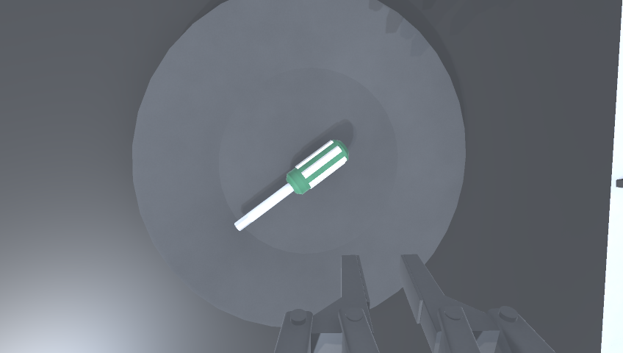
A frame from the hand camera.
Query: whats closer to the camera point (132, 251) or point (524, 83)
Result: point (132, 251)
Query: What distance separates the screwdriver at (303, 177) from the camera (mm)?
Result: 230 millimetres
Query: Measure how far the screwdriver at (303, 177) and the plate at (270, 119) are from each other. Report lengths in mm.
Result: 45 millimetres
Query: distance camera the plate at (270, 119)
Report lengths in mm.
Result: 238 millimetres
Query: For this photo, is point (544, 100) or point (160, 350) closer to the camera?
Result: point (160, 350)
